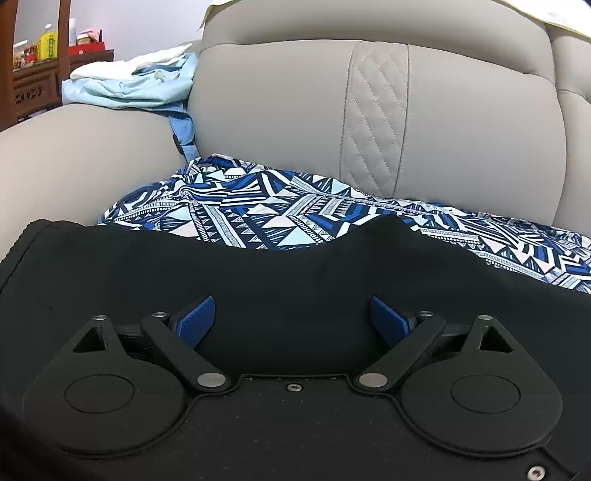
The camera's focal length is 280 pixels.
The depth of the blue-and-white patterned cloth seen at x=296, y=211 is 29.5 cm.
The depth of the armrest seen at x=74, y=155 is 28.5 cm.
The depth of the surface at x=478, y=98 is 28.4 cm.
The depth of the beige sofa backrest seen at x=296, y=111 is 38.0 cm.
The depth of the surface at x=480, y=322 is 8.1 cm.
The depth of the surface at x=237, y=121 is 42.2 cm.
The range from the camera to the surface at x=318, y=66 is 35.5 cm.
